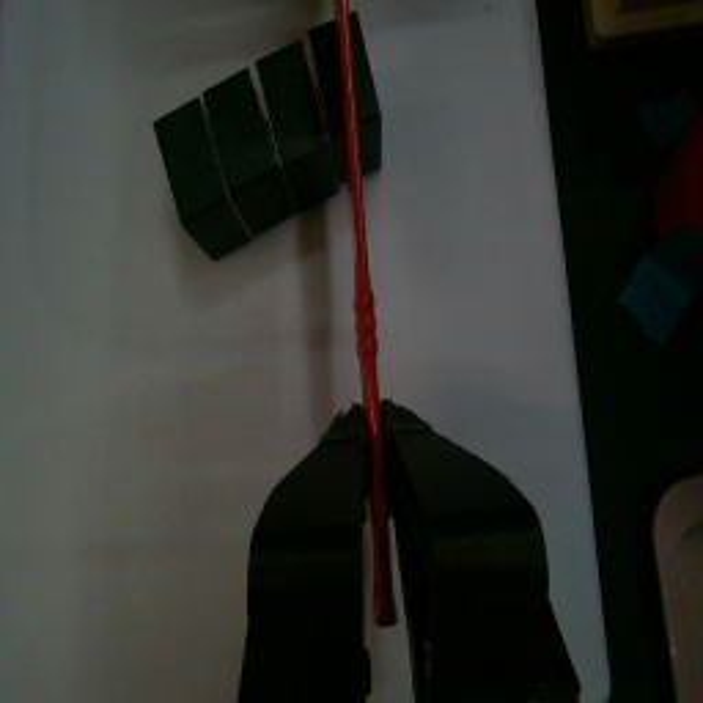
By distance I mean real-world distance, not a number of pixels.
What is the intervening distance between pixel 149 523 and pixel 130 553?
0.013 m

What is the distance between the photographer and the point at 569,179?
0.668 ft

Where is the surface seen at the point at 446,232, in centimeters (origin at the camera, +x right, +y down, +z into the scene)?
(4.4, -4.3, 20.6)

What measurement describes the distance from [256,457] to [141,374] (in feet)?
0.210

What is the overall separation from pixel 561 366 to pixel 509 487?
0.442 ft

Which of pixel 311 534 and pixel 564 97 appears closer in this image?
pixel 311 534

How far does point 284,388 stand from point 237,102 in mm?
94

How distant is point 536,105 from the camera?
0.212 meters

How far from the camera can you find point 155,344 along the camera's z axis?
0.676 ft

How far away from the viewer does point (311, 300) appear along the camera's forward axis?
206 mm

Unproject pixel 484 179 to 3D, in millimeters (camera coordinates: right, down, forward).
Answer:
(64, -63, 209)

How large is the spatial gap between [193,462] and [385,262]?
114mm

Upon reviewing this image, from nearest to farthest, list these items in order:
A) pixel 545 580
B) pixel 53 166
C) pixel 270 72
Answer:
pixel 545 580 → pixel 270 72 → pixel 53 166

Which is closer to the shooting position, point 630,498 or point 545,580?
point 545,580

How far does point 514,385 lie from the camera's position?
0.640 ft

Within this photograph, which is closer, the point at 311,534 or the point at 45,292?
the point at 311,534

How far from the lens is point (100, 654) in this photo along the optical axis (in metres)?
0.189

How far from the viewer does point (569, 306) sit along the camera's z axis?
0.644 ft

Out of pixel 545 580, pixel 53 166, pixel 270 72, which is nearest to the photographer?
pixel 545 580

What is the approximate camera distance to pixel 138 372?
0.672ft

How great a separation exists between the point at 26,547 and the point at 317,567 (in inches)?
7.72

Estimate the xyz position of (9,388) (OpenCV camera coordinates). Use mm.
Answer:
(-167, 13, 206)

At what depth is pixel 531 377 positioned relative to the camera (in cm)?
19.5
